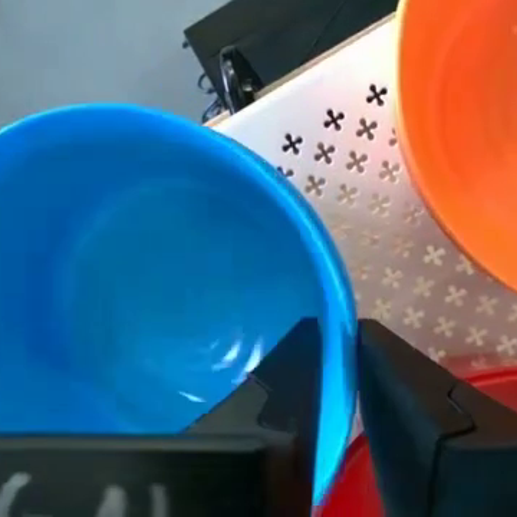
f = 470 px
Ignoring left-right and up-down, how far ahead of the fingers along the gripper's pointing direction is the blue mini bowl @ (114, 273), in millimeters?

43 millimeters

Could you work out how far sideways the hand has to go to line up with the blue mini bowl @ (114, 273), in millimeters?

72 millimeters left

